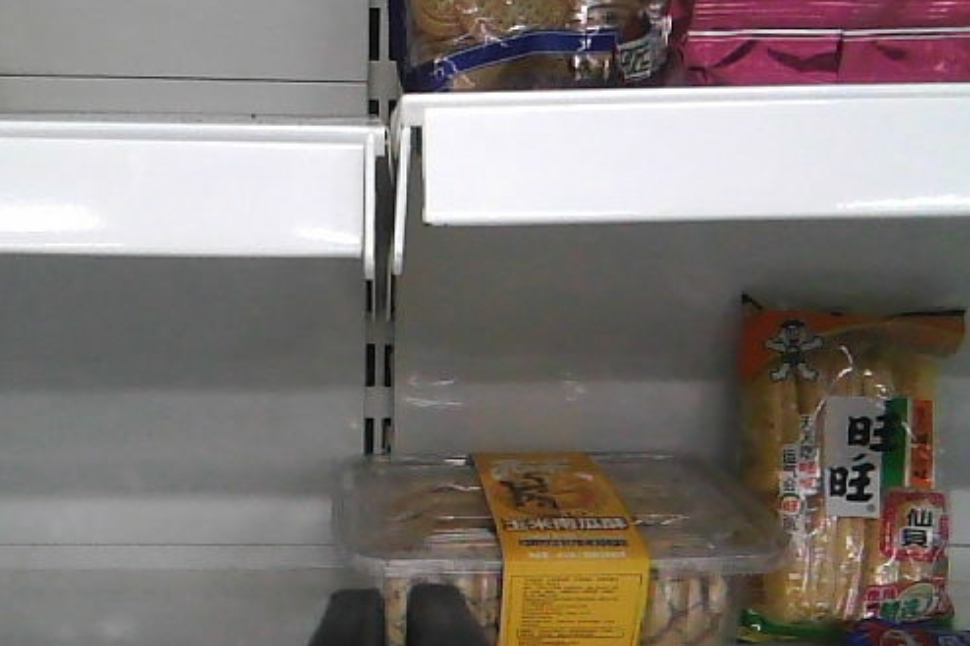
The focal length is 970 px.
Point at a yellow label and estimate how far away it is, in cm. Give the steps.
Pixel: (576, 556)
Endpoints: (503, 576), (647, 557)
Apparent size = √((647 − 503)² + (576 − 557)²) = 145 px
Real size ≈ 7.2 cm
Depth = focal length × real size / apparent size = 970 × 7.2 / 145 = 48.2 cm
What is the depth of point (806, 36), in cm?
32.2
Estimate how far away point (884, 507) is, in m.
0.57
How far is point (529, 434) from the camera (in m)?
0.64
